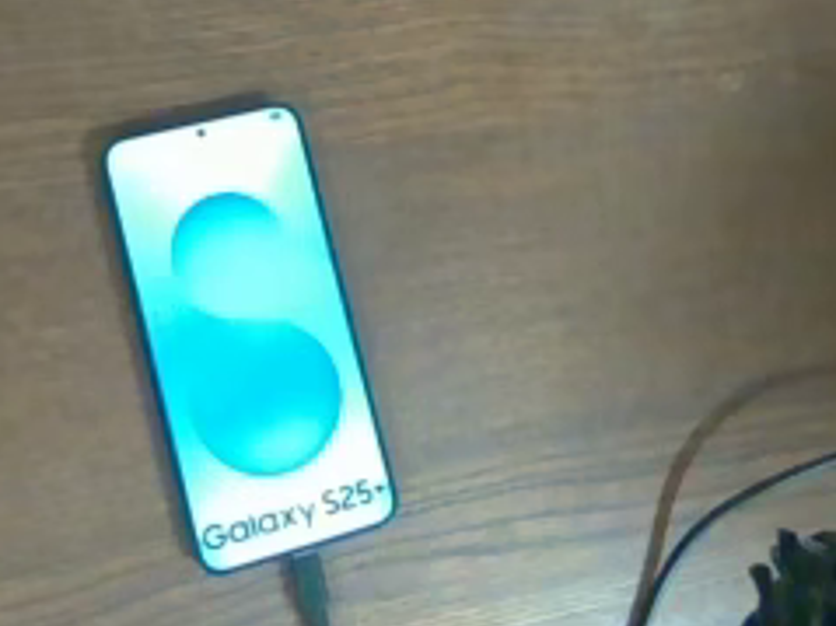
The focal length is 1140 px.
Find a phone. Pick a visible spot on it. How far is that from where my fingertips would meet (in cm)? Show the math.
Where the fingertips would meet: at (253, 583), depth ≈ 9.5 cm
Phone: at (211, 180), depth ≈ 41.3 cm
Forward = object depth - fingertip depth = 41.3 - 9.5 = 31.8 cm
Right of the fingertips ≈ -1.8 cm
Down from the fingertips ≈ -3.4 cm
Total distance = sqrt(forward^2 + right^2 + down^2) = sqrt(31.8^2 + (-1.8)^2 + (-3.4)^2) = 32.0 cm
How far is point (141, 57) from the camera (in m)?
0.424
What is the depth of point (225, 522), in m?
0.399
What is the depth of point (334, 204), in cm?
43.1
